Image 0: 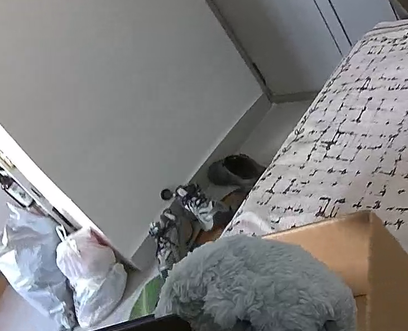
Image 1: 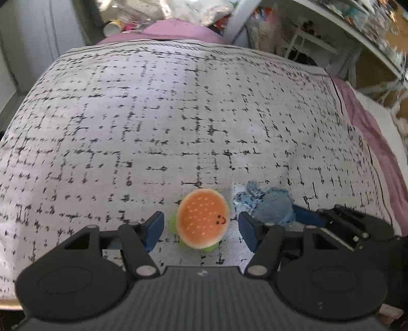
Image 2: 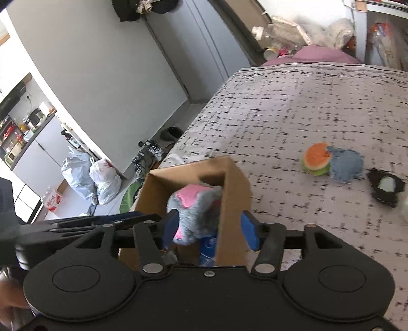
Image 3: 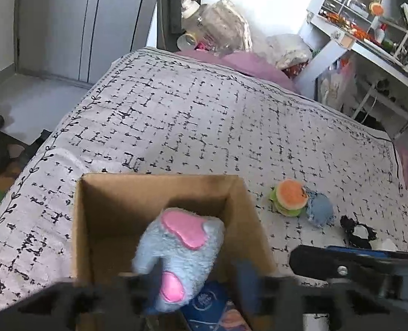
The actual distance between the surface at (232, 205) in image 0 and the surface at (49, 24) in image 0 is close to 0.86m.
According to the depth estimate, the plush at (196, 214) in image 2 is 0.24m from the camera.
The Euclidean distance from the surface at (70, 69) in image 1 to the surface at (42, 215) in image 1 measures 0.32m.
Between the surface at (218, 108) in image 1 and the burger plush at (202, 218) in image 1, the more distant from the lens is the surface at (218, 108) in image 1.
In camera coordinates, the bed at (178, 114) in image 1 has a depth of 0.27m.
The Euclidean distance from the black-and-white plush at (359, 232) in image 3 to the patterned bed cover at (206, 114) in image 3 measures 0.34m.
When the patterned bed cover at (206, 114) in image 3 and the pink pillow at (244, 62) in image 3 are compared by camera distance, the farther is the pink pillow.
